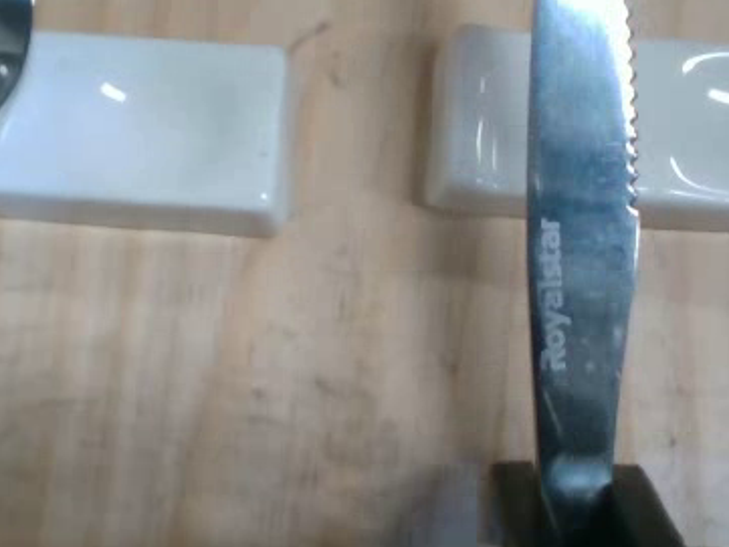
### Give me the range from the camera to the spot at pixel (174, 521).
~22.4 cm

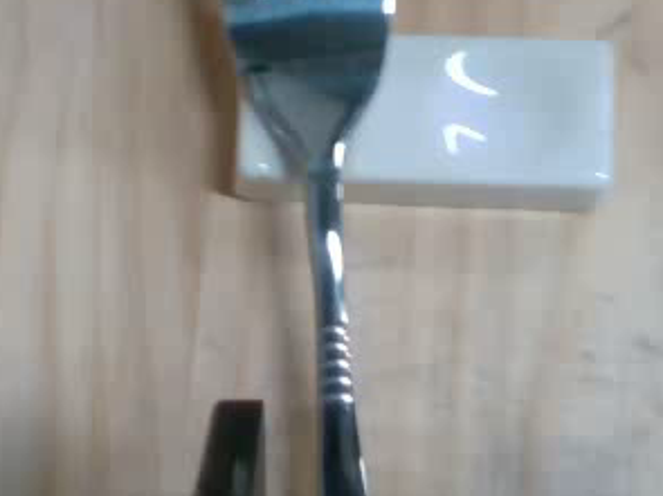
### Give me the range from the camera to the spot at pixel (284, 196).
~27.8 cm

